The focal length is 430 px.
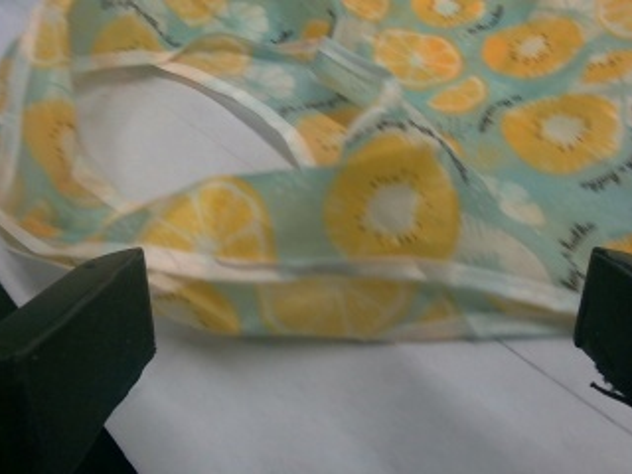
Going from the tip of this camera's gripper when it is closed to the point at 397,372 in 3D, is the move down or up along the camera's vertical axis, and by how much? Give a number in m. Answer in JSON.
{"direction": "down", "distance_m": 0.038}

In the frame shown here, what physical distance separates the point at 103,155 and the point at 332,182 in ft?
0.477

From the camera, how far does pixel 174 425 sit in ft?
0.457

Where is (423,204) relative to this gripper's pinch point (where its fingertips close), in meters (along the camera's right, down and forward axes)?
(0.022, -0.016, 0.019)

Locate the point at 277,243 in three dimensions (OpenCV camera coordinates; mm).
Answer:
(-11, 2, 121)

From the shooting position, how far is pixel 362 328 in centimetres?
14.1

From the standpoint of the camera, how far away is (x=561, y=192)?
165 millimetres

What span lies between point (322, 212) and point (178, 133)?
128 millimetres

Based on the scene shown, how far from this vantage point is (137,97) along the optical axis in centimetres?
23.4

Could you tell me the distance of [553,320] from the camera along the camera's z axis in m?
0.139

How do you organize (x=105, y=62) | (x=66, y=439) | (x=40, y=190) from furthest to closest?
(x=105, y=62) → (x=40, y=190) → (x=66, y=439)

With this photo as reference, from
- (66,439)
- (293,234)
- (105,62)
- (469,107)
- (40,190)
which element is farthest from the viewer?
(105,62)

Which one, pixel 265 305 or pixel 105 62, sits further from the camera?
pixel 105 62

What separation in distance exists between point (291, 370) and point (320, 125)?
118 mm

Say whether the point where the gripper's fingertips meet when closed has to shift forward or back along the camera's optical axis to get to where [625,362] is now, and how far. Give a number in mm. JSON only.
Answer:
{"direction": "back", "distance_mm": 35}

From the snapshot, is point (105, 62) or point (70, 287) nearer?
point (70, 287)

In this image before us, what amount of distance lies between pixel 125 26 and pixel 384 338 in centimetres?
21.7

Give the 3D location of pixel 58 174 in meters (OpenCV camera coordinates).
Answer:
(-0.112, -0.027, 0.187)

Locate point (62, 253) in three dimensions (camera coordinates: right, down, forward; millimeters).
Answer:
(-80, 5, 136)

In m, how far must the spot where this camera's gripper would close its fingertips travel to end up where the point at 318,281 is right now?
0.020

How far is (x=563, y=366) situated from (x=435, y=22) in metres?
0.203

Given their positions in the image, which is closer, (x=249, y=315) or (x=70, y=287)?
(x=70, y=287)

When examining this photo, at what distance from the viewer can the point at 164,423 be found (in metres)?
0.140

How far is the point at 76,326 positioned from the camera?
6.5cm

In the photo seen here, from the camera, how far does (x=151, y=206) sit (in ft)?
0.477

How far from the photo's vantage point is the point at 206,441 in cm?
13.6

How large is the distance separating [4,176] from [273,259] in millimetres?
119
